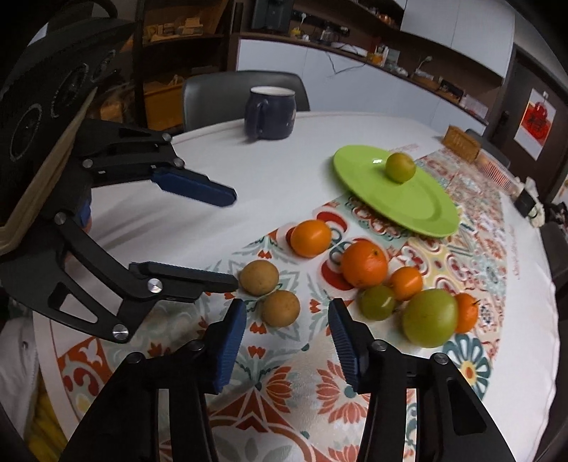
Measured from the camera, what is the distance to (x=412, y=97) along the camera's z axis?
1368 mm

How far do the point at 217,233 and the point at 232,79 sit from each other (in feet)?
1.410

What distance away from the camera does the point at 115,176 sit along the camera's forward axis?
95 millimetres

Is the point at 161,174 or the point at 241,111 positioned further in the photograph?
the point at 241,111

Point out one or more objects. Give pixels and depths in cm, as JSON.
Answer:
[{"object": "green plate", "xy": [426, 210], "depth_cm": 27.6}]

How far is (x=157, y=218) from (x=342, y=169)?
23.9 centimetres

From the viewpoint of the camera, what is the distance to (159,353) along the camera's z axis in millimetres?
123

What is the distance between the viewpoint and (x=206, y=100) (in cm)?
37.5

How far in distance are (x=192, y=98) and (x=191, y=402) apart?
49.7cm

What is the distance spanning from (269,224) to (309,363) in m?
0.135

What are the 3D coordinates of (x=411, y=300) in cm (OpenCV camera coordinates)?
(10.0, 4.4, 15.1)

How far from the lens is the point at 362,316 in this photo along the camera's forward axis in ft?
0.543

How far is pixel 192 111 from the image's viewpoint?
36.5 centimetres

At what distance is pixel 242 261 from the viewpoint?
185mm

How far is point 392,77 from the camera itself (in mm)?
1288

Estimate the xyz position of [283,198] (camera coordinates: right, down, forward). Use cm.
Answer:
(-0.4, -5.3, 24.8)

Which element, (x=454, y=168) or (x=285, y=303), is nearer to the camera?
(x=285, y=303)

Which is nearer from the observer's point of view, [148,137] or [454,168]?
[148,137]
